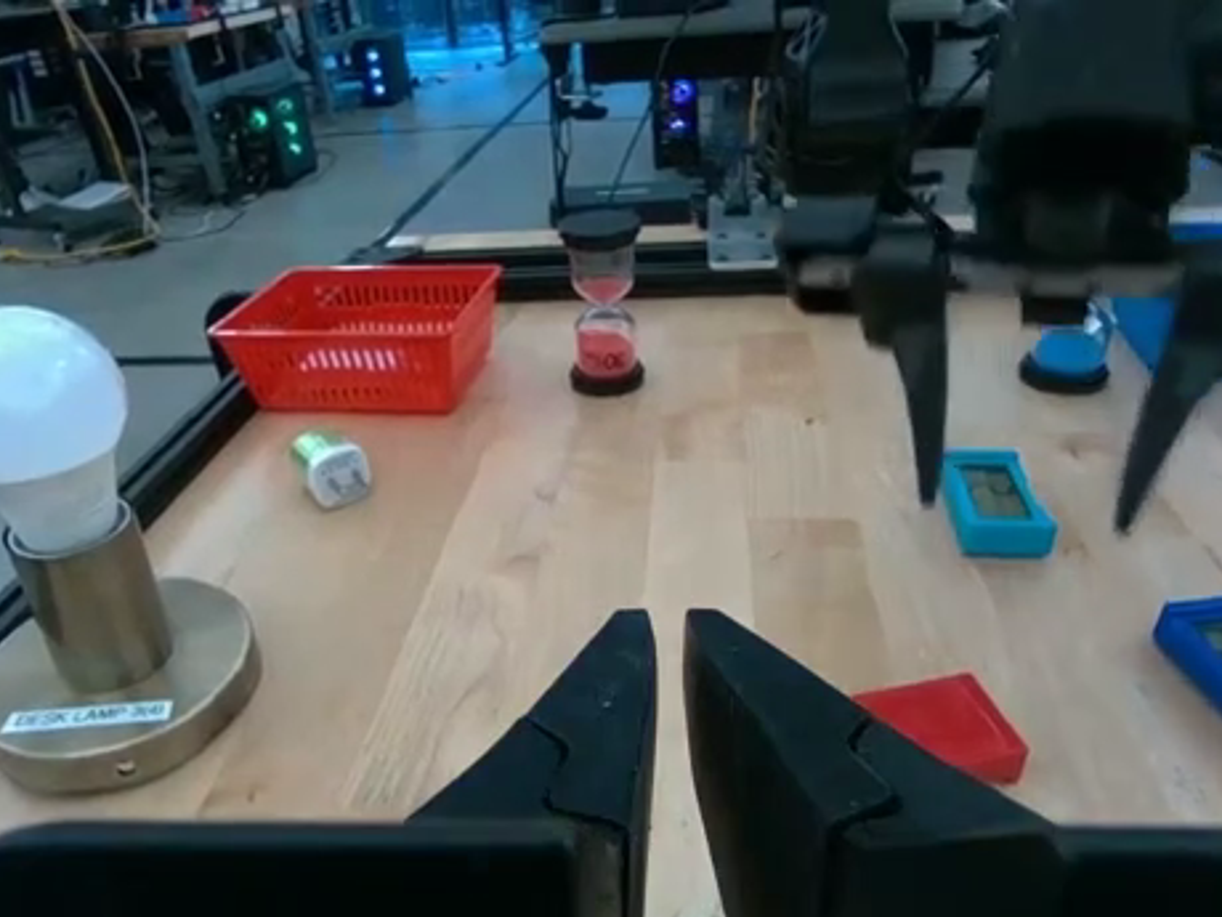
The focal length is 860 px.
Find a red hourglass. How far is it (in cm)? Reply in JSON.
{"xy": [601, 229], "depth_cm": 47.9}
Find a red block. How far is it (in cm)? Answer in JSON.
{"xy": [941, 713], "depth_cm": 27.8}
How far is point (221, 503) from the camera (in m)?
0.450
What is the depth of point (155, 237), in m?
3.662
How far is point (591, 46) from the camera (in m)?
0.989
